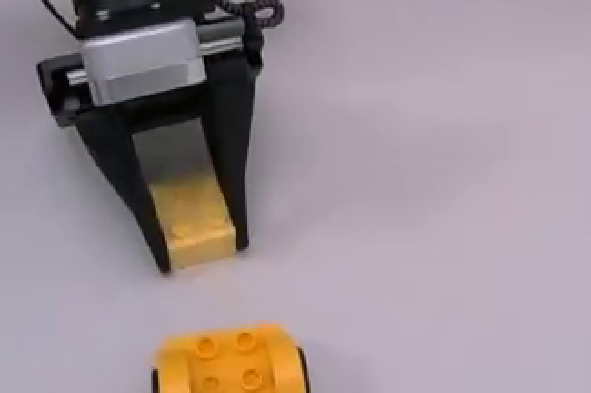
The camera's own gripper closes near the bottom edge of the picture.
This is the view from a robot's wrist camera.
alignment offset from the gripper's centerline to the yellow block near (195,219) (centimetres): left: 6, down: 12
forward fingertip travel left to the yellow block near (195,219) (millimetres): 209
